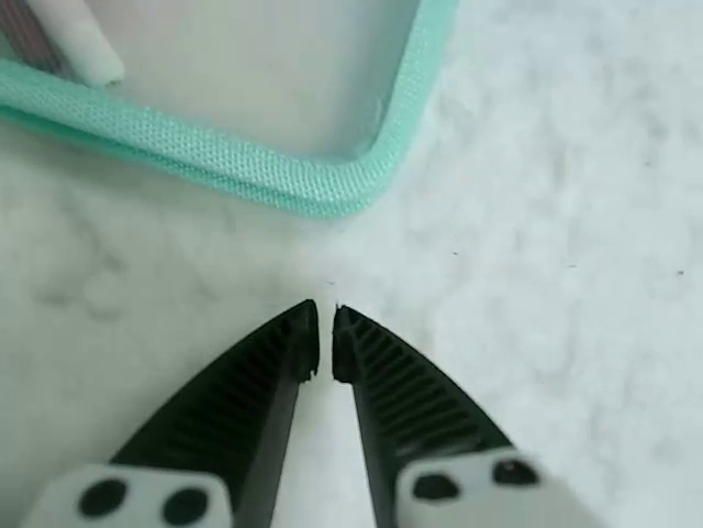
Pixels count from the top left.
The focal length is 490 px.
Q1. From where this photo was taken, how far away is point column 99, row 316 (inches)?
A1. around 6.1 in

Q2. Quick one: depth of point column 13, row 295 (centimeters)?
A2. around 15.1 cm

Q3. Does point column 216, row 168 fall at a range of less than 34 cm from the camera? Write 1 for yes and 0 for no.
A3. 1

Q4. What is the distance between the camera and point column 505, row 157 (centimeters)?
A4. around 18.0 cm

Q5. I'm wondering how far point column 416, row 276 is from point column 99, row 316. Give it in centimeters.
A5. around 10.3 cm

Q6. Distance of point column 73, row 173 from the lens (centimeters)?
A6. around 15.6 cm

